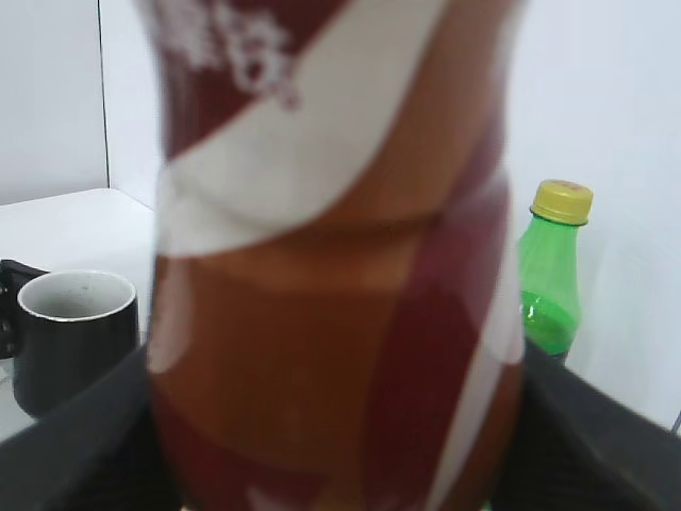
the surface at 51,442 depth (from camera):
7.0 cm
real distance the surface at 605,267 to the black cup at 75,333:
37.4 cm
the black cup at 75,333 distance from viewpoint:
36.1 cm
